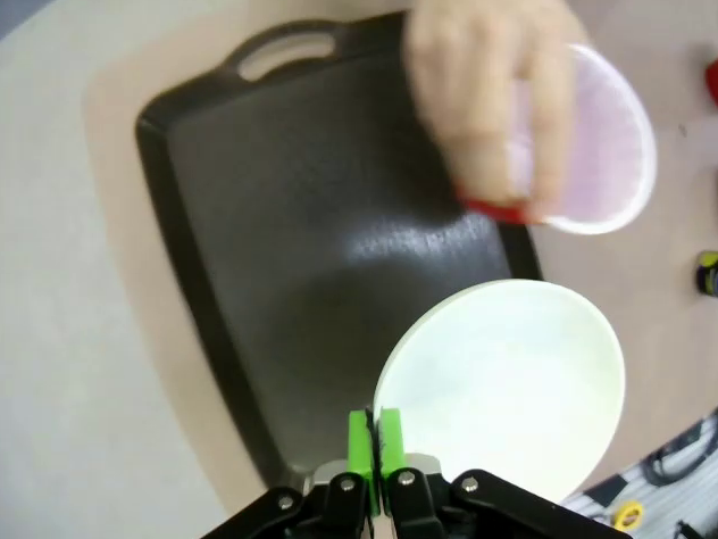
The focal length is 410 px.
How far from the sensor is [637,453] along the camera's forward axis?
14.46 inches

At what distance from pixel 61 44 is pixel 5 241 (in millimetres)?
221

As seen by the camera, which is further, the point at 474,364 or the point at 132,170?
the point at 132,170

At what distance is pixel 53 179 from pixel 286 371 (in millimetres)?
300

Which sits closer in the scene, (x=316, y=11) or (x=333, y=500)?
(x=333, y=500)

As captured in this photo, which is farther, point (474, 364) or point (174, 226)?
point (174, 226)

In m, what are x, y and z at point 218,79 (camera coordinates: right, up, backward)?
(-0.116, 0.158, -0.304)

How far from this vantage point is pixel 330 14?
0.32 meters

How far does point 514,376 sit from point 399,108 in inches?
9.79

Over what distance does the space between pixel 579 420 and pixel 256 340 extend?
262 mm

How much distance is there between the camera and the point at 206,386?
1.112 feet

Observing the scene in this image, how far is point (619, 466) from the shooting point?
14.49 inches

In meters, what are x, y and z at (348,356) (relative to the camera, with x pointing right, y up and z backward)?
(-0.009, -0.073, -0.342)

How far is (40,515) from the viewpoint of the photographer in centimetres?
35.7

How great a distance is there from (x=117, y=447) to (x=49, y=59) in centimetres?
42.0

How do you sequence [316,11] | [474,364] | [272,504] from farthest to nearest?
[316,11]
[474,364]
[272,504]

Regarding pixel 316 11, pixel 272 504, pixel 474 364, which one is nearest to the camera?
pixel 272 504

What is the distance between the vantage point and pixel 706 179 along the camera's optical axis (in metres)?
0.34

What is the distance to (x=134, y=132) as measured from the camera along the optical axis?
296 mm

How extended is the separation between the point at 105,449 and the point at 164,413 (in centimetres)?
9.9

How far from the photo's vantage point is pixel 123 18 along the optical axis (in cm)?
31.2

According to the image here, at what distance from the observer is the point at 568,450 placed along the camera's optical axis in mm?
149

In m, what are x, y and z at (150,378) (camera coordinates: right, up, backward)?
(-0.194, -0.100, -0.341)
